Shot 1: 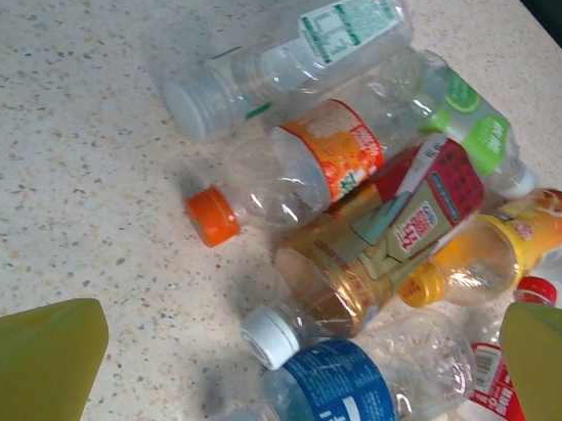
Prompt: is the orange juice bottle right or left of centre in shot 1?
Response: Right

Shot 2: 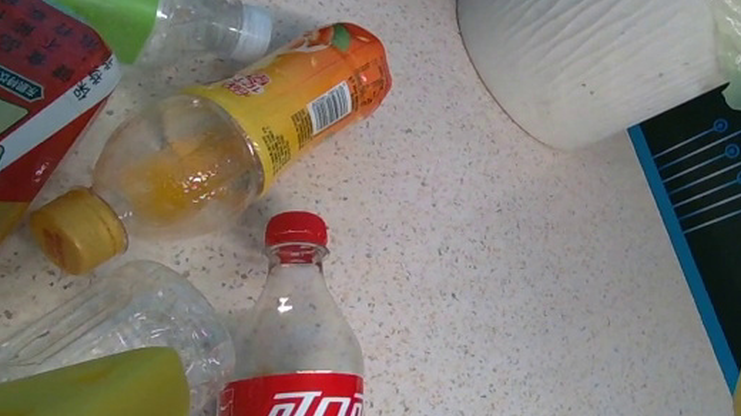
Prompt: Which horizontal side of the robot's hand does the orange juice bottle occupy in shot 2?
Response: Left

